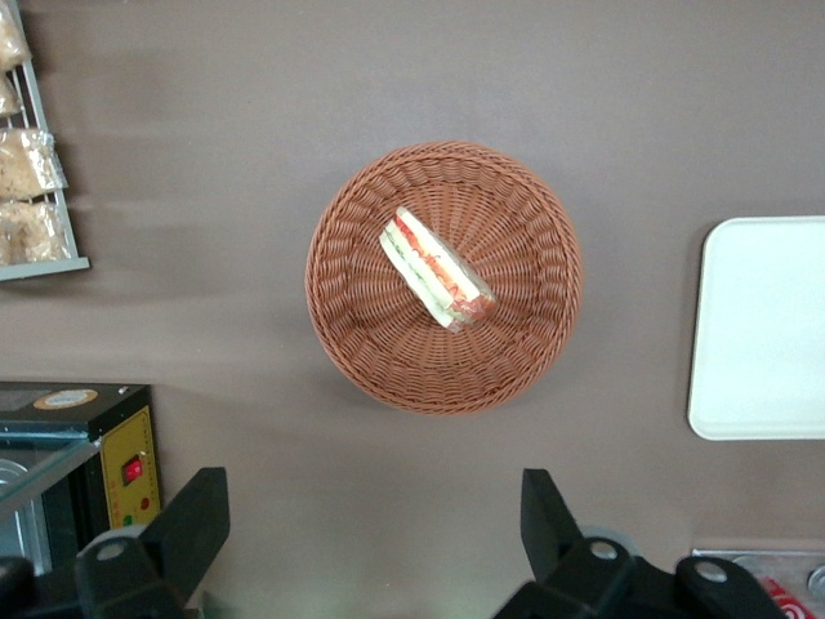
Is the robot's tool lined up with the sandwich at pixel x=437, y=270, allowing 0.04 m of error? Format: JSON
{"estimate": false}
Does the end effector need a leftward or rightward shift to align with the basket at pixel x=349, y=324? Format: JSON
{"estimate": "left"}
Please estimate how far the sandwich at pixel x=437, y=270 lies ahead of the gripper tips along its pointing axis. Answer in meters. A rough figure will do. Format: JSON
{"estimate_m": 0.33}
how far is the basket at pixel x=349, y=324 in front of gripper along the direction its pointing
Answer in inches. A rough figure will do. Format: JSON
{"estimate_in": 16}
